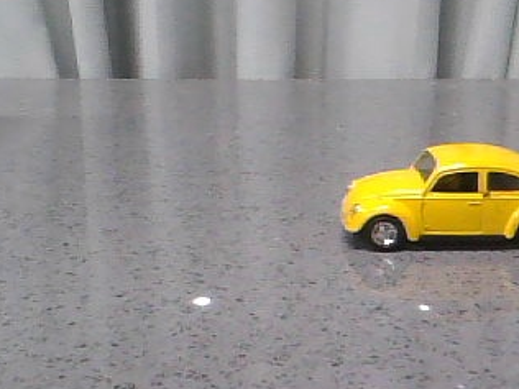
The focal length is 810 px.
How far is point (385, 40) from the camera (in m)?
0.740
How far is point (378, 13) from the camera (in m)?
0.738
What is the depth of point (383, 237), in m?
0.358
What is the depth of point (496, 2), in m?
0.727
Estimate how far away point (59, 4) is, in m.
0.796
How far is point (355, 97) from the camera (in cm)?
77.5
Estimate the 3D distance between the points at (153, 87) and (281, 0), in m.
0.145
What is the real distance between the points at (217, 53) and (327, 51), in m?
0.122
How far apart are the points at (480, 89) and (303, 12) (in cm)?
19.4
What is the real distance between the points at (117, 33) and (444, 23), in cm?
33.5
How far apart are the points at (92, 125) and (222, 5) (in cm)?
19.0
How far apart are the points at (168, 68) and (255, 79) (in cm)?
8.5
